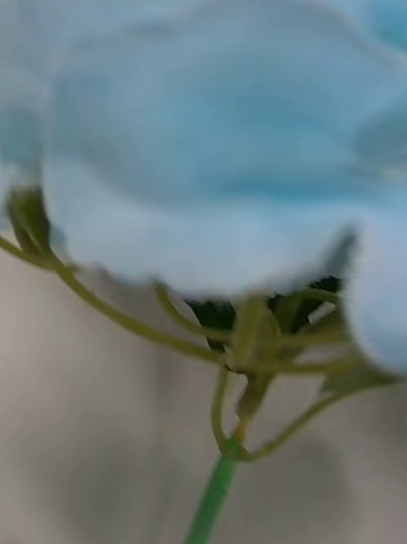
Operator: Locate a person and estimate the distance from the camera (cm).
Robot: No person in view, so I can't say.
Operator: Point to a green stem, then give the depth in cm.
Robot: (208, 500), 13.2 cm
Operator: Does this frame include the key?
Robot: No.
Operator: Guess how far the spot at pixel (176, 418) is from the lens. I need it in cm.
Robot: Maybe 13.5 cm.
